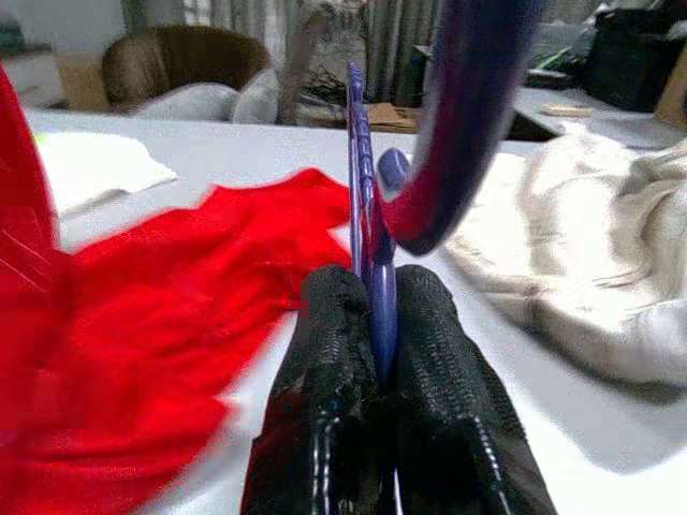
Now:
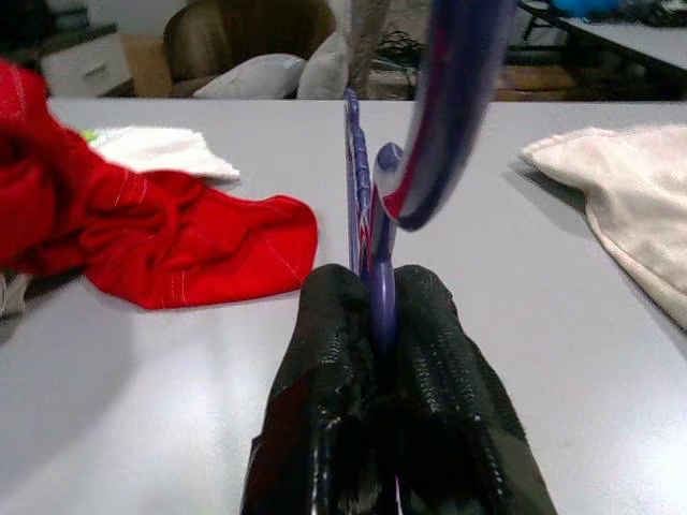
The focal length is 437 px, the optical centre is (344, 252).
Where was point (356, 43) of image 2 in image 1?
[286, 80]
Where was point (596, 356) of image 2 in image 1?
hidden
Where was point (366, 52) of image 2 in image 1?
[294, 88]
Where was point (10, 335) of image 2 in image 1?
out of view
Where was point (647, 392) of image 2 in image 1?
hidden
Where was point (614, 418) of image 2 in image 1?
hidden
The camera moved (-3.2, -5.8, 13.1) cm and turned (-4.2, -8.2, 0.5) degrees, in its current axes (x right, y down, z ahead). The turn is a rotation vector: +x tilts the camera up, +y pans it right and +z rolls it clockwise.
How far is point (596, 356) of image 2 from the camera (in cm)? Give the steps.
Match in image 1: hidden, so can't triangulate
Depth ≈ 24.8 cm
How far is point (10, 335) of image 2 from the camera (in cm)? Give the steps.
Match in image 1: out of view, so can't triangulate
Depth ≈ 26.4 cm
